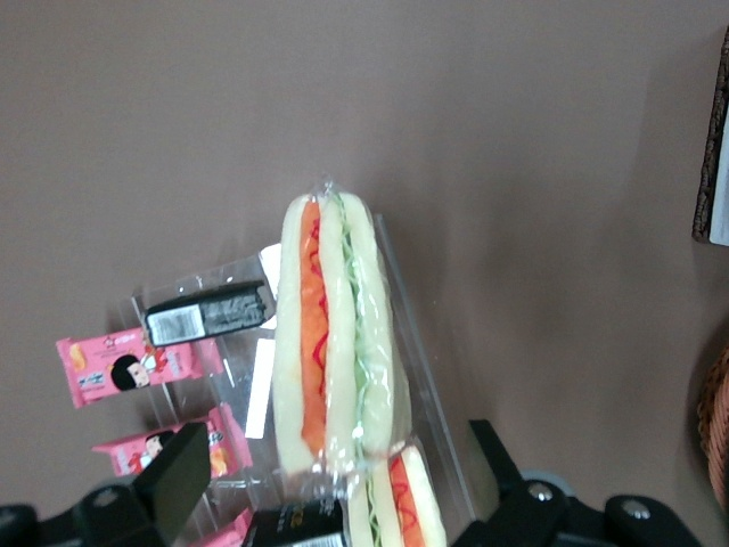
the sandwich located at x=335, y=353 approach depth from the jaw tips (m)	0.067
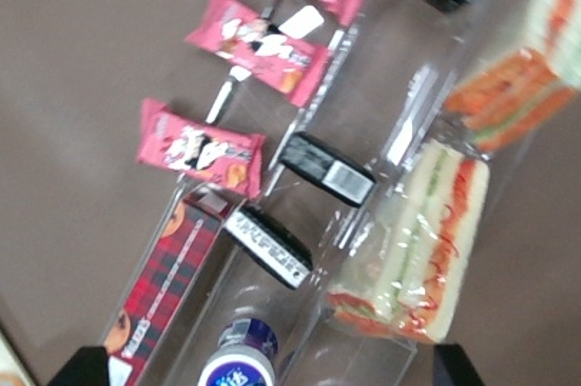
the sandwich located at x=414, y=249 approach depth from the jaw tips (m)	0.175
